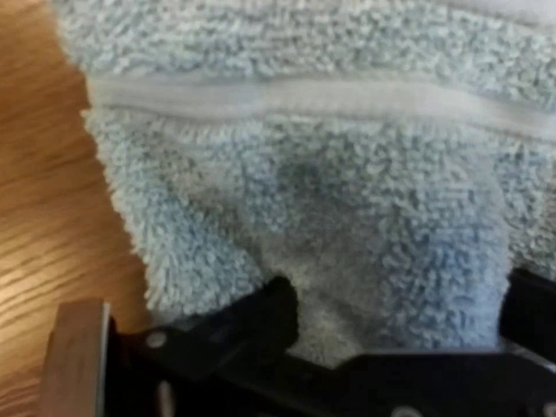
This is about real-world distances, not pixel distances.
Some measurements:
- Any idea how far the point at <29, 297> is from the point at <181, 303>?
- 5.7 cm
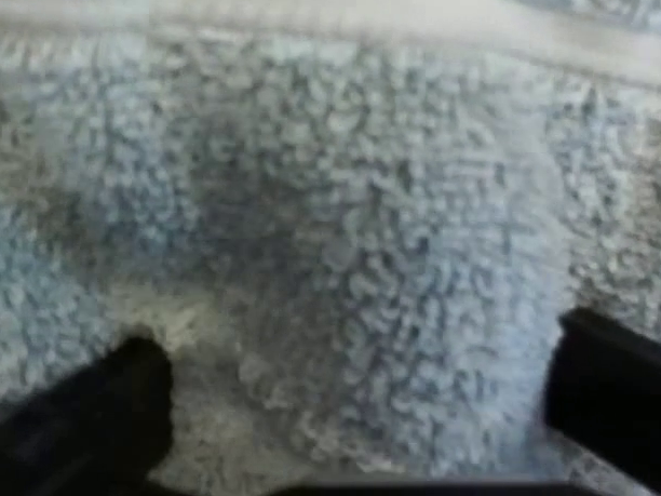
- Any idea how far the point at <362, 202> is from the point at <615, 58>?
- 4.6 cm
